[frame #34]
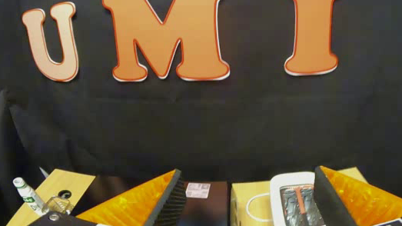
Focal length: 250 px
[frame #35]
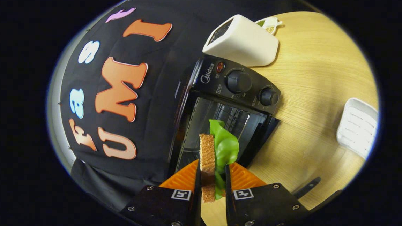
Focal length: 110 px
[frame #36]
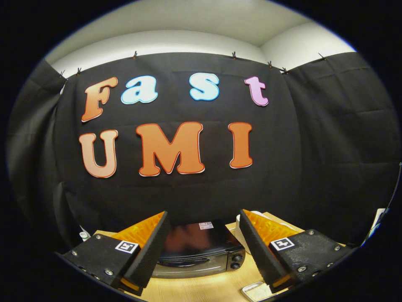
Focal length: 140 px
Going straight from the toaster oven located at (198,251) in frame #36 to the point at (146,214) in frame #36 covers 518 millimeters.
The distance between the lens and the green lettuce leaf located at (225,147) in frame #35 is 122 millimeters.
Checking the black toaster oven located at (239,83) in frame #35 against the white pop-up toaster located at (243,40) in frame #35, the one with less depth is the black toaster oven.
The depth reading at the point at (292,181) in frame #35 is 119 millimeters.
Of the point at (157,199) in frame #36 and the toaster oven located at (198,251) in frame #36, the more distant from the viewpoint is the point at (157,199) in frame #36.
